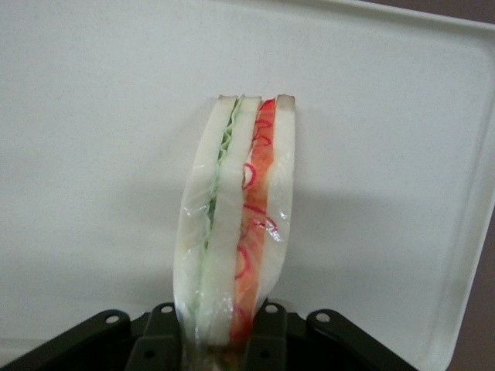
the tray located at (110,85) relative to the jaws, all three axes please
Report lengths in centimetres.
Roughly 7.1 cm left, 11.1 cm up and 3.5 cm forward.
